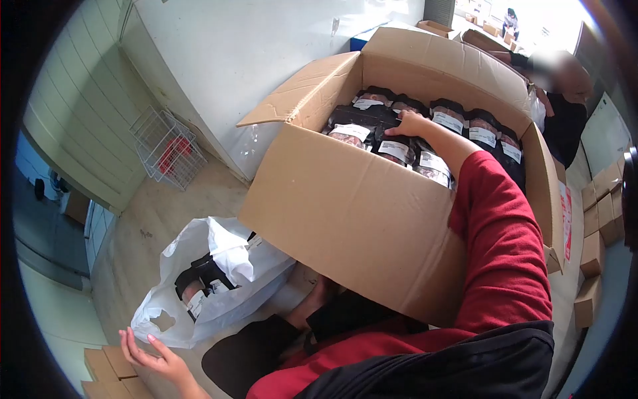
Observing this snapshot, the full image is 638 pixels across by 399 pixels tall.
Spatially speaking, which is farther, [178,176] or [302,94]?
[178,176]

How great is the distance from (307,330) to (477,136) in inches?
29.28

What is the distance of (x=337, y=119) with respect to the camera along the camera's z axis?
0.526 m

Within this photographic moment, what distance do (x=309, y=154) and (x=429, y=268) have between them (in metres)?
0.266

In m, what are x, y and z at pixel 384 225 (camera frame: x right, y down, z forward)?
(0.087, 0.038, 0.296)

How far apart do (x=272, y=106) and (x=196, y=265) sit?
529mm

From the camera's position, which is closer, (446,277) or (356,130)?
(446,277)

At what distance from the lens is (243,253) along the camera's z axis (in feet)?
1.024

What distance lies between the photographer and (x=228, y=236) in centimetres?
30.2

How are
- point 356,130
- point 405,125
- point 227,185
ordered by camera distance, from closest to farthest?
point 405,125
point 356,130
point 227,185

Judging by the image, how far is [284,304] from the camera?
0.584 metres

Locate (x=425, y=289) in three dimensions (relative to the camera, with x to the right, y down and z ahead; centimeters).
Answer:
(14.9, 13.4, 26.0)

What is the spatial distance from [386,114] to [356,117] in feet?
0.297

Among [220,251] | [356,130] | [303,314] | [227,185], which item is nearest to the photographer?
[220,251]

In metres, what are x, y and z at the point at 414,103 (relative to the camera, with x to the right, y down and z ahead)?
(0.285, -0.313, 0.566)

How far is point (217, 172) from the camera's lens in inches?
33.46

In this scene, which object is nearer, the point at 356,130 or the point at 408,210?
the point at 408,210

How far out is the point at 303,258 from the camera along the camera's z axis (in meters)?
0.315

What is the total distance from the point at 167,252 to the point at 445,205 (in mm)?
539

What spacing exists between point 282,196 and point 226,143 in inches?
14.39

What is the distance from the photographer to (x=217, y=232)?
307mm

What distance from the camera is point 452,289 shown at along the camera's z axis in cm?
24.3

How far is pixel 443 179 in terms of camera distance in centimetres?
39.0
